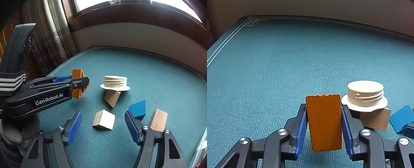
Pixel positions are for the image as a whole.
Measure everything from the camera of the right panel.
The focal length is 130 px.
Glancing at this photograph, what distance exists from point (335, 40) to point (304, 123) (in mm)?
265

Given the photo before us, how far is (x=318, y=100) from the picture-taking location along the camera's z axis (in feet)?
0.365

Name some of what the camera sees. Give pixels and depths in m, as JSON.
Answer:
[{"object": "orange block", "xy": [324, 122], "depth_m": 0.112}, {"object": "cream threaded cap", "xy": [365, 95], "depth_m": 0.139}, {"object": "table", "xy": [260, 68], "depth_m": 0.234}, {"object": "blue block", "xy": [403, 118], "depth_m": 0.161}, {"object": "tan wooden block", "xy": [376, 119], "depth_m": 0.150}]

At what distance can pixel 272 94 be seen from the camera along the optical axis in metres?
0.202

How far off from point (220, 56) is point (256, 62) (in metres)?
0.107

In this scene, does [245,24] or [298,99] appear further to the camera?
[245,24]

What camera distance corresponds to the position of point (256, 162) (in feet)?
0.237

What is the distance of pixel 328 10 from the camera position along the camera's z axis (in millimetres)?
363

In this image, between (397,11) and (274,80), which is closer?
(274,80)

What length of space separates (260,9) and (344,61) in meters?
0.340

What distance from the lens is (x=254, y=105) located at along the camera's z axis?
0.186 m

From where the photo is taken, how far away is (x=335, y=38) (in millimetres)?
320

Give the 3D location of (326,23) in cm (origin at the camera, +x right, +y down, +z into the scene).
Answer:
(4.7, -18.8, 36.8)

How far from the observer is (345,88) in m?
0.220

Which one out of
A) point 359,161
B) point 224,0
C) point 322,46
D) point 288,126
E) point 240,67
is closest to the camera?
point 288,126

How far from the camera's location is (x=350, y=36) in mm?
333

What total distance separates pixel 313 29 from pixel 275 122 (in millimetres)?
275

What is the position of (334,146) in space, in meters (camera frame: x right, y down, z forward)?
(0.022, 0.062, 0.114)
